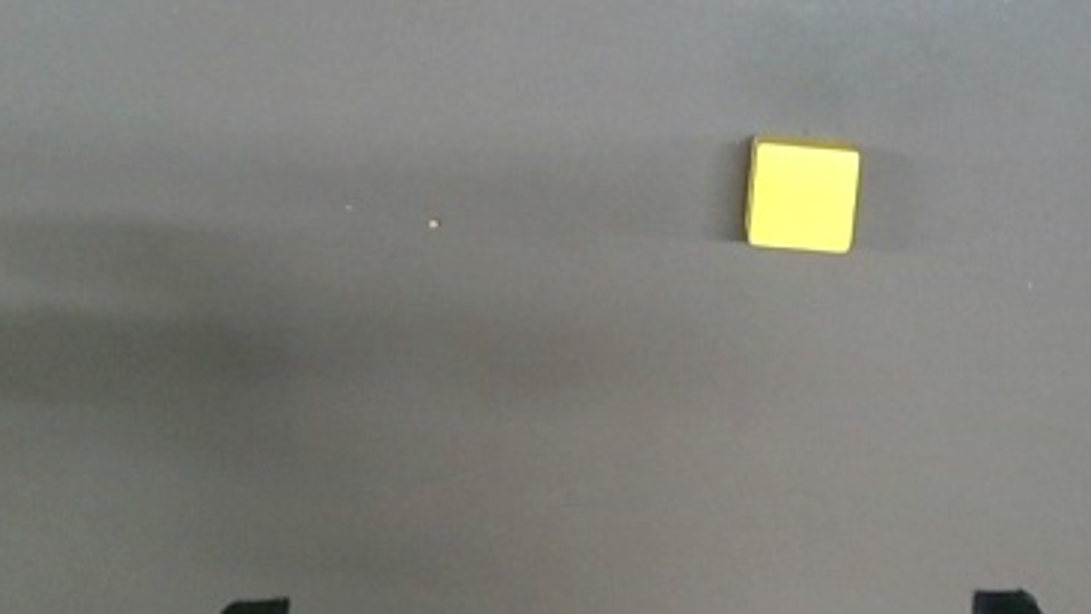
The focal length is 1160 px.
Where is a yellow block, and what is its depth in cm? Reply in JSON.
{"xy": [806, 186], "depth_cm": 55.0}
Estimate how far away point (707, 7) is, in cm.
58.6
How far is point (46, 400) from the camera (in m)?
0.620
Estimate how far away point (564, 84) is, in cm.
59.3
